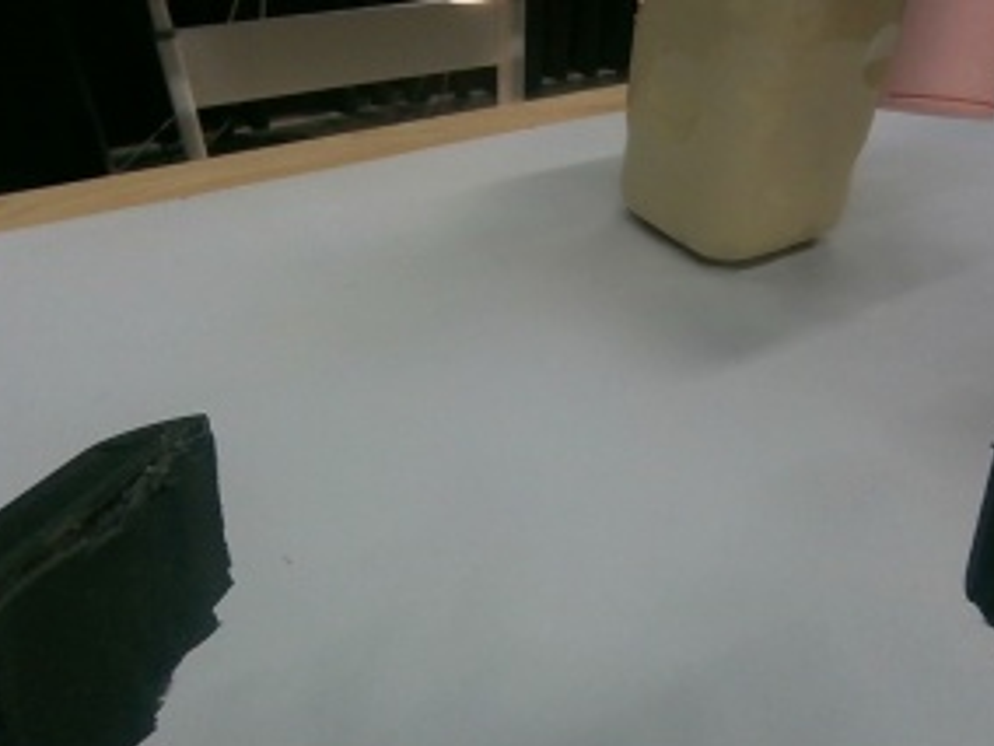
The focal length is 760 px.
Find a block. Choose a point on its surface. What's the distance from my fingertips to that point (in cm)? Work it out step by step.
Where the fingertips would meet: pixel (589, 472), depth ≈ 11.4 cm
Block: pixel (747, 120), depth ≈ 28.1 cm
Ahead = object depth - fingertip depth = 28.1 - 11.4 = 16.7 cm
Right of the fingertips ≈ 7.3 cm
Down from the fingertips ≈ -11.9 cm
Straight-line distance = √(ahead² + right² + down²) = √(16.7² + 7.3² + (-11.9)²) = 21.8 cm
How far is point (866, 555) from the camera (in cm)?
20.9
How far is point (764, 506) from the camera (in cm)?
22.2
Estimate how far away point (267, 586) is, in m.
0.20
